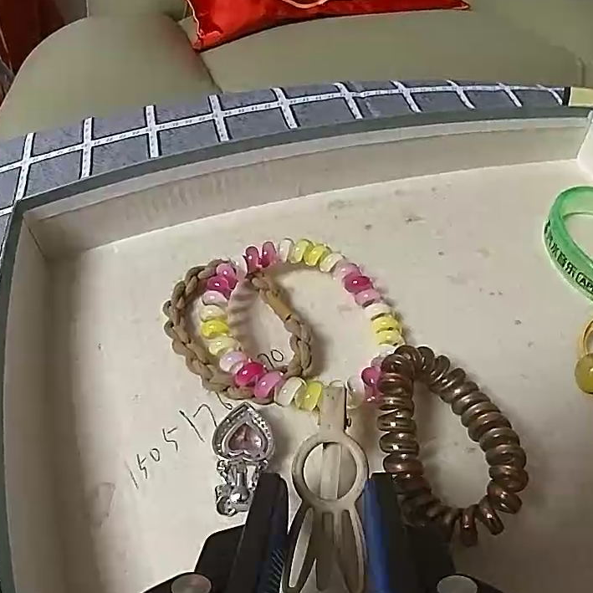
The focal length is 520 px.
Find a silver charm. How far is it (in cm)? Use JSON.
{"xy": [245, 443], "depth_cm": 14.8}
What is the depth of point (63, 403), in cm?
15.8
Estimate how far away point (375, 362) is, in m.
0.166
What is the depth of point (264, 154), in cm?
20.1
